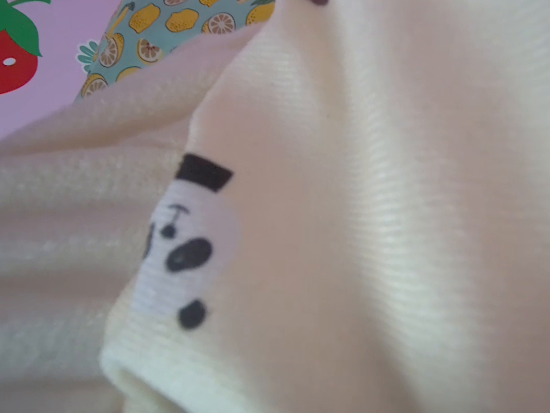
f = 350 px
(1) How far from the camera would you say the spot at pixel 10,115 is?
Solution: Its depth is about 24.2 in.
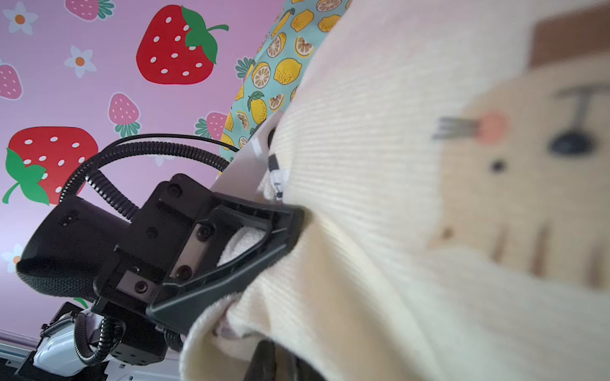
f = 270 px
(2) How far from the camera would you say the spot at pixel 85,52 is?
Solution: Its depth is about 23.4 in.
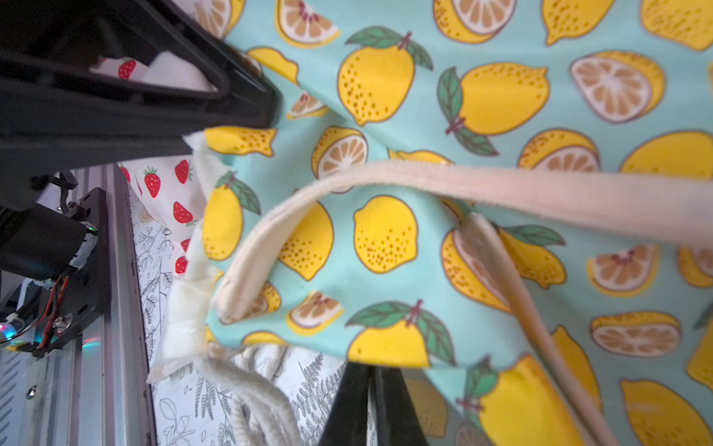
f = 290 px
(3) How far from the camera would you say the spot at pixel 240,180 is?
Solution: Its depth is about 3.6 in.
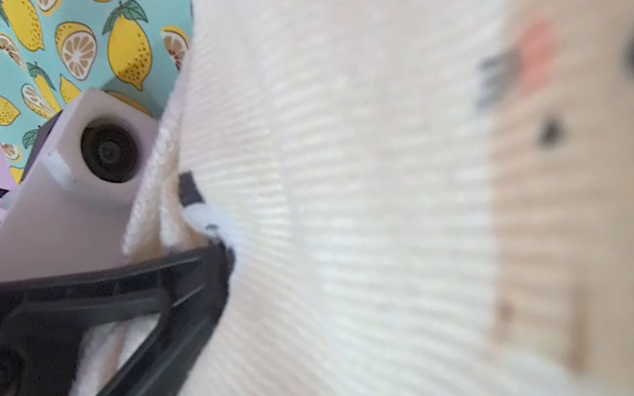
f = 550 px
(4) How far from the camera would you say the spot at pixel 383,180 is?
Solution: Its depth is about 2.3 in.
